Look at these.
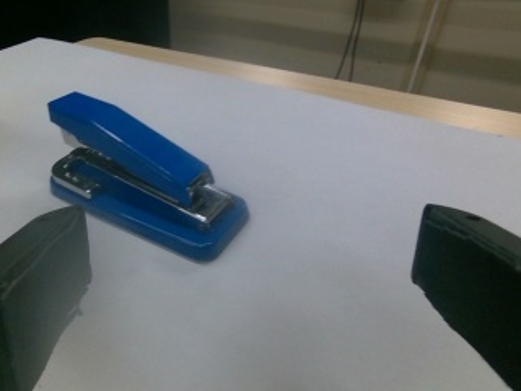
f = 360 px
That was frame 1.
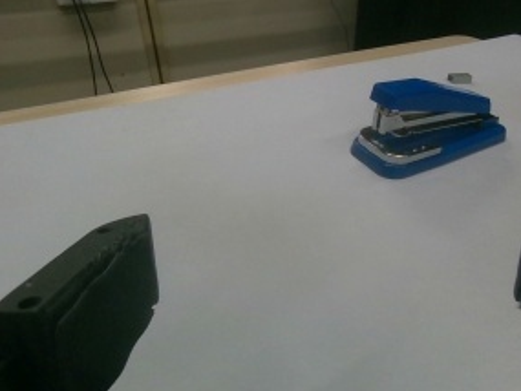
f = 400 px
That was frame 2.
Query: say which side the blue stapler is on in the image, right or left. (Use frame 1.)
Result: left
